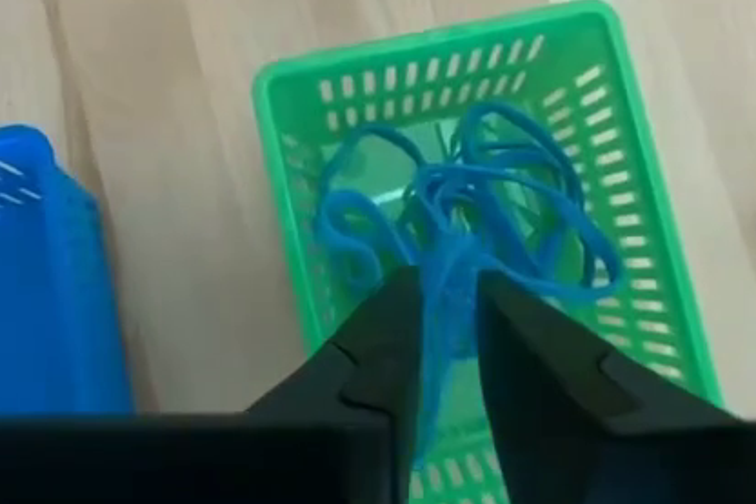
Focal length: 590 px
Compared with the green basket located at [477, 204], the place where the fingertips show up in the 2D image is lower.
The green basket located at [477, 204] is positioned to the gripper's right.
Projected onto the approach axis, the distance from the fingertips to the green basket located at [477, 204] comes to 105 mm.
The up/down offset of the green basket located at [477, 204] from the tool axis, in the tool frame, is 27 mm down.
